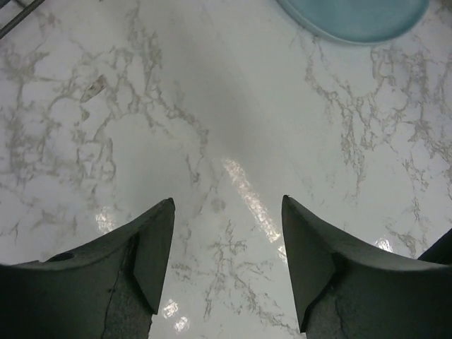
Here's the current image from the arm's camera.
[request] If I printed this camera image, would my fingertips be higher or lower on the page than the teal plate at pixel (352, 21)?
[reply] lower
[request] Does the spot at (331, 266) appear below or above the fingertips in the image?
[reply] below
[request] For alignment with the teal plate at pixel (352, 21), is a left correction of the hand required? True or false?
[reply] false
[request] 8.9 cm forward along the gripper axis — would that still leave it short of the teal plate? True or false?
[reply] true
